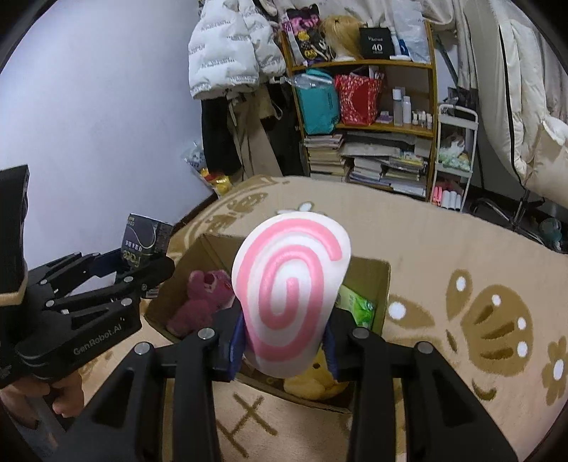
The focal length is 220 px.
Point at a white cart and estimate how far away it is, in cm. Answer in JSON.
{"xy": [444, 109], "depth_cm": 61.3}
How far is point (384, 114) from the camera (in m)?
0.901
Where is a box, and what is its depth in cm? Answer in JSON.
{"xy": [367, 276], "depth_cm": 21.6}
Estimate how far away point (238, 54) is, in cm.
63.2
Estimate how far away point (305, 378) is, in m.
0.166
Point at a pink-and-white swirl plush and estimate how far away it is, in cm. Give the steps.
Location: (290, 265)
Endpoints: (232, 272), (332, 308)
Apparent size = √((332 − 232)² + (308 − 272)²) = 106 px
Physical size ≈ 4.7 cm
Depth = focal length × physical size ÷ apparent size = 220 × 4.7 ÷ 106 = 9.8 cm
